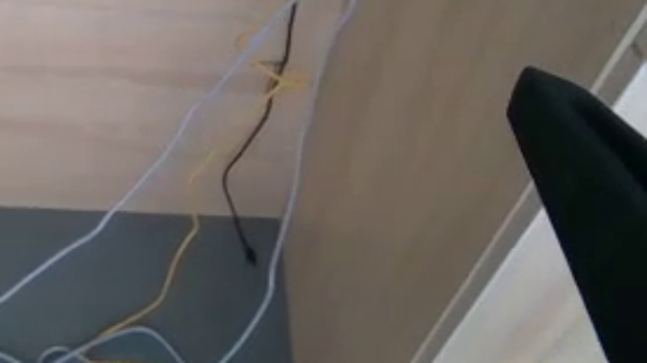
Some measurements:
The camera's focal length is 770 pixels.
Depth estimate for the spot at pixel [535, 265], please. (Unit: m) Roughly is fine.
The camera is 0.61 m from the spot at pixel [535, 265].

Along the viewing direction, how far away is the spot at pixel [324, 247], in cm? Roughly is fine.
The camera is 105 cm from the spot at pixel [324, 247].

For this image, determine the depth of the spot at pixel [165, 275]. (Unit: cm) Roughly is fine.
About 120 cm.

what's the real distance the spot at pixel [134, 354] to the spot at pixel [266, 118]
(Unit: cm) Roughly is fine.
Looks like 39 cm.

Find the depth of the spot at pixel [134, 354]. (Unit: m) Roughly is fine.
I'd say 1.12 m.

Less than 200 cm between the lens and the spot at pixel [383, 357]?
Yes

